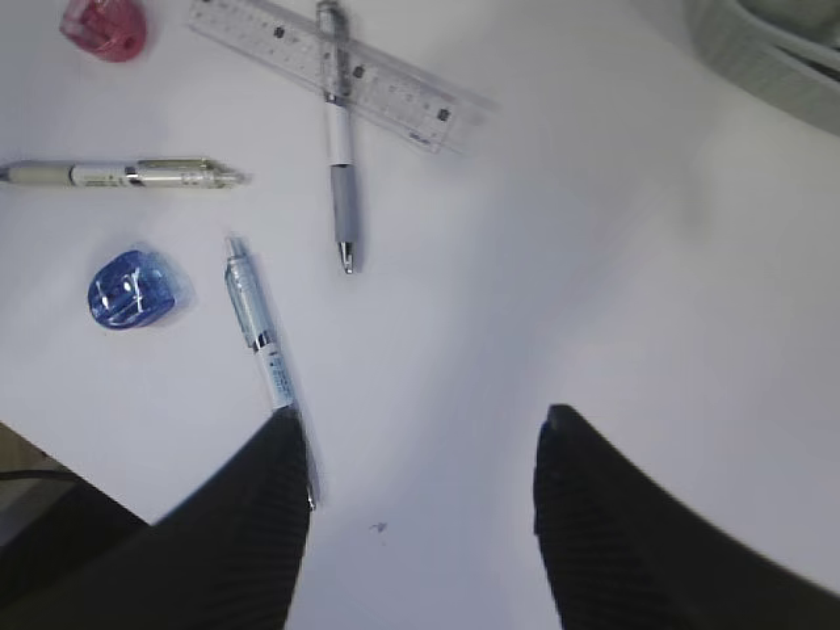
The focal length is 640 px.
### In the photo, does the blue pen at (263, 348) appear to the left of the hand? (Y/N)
Y

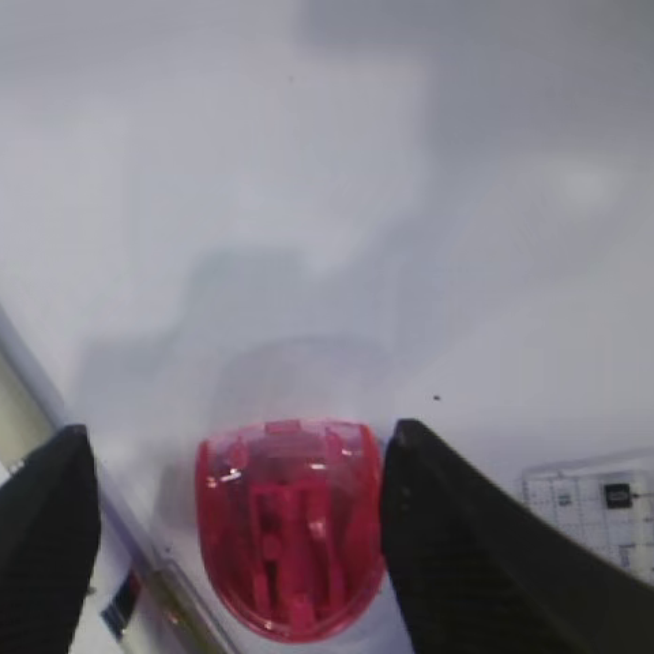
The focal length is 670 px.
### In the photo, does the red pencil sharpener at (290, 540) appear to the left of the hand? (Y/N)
N

